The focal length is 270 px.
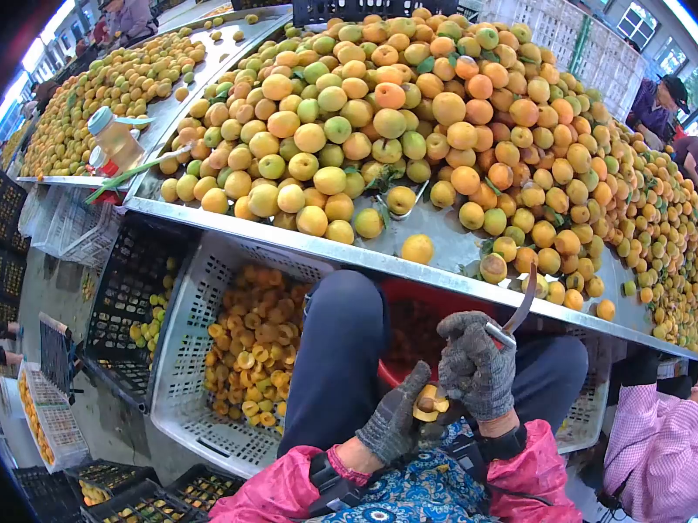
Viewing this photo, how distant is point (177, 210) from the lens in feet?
1.30

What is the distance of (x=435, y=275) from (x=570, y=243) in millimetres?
285

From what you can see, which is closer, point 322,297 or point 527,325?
point 322,297

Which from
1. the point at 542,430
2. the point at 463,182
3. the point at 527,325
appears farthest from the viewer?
the point at 527,325

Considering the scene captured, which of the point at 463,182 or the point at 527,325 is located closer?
the point at 463,182

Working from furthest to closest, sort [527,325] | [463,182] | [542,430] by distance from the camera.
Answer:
[527,325], [463,182], [542,430]

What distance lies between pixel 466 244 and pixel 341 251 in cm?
22.4

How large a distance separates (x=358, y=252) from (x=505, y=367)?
24.0cm

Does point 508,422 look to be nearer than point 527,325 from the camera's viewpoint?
Yes

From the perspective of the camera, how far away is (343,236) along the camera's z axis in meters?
0.40

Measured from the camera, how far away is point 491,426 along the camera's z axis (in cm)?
22.8

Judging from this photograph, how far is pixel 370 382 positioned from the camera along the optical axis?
0.33 metres

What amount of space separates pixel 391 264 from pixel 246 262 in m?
0.54

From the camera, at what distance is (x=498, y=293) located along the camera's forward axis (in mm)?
359

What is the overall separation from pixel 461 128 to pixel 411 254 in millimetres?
228

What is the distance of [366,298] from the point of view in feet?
1.12

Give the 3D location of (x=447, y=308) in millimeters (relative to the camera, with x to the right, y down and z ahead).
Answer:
(308, 147, 797)

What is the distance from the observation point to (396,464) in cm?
30.3

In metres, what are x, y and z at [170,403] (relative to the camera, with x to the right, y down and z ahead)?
(-0.471, 0.349, 0.506)

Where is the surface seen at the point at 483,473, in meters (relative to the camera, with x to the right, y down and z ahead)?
(0.162, 0.264, 0.225)

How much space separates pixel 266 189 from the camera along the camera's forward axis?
38.0 cm

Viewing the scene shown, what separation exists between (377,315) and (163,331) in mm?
521

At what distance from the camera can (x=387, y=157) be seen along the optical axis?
16.17 inches
